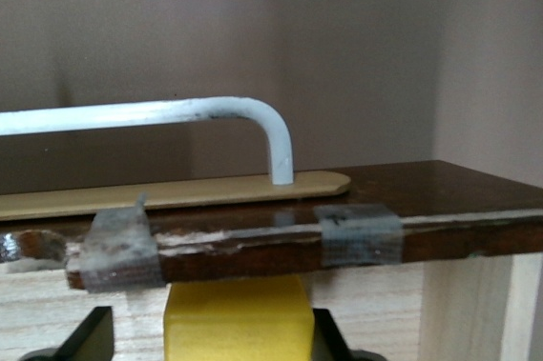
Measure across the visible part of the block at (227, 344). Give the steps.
True size: about 4.9 cm
Edges: (164, 344), (311, 344)
Size in the image = 311 - 164 = 147 px
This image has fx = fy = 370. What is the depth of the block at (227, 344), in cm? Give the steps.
Distance = focal length * true size / size in the image = 370 * 4.9 / 147 = 12.3 cm
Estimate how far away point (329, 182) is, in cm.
12.5
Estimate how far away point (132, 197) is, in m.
0.121
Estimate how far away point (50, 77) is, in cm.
24.6
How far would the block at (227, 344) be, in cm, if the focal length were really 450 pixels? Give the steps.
Distance = focal length * true size / size in the image = 450 * 4.9 / 147 = 15.0 cm
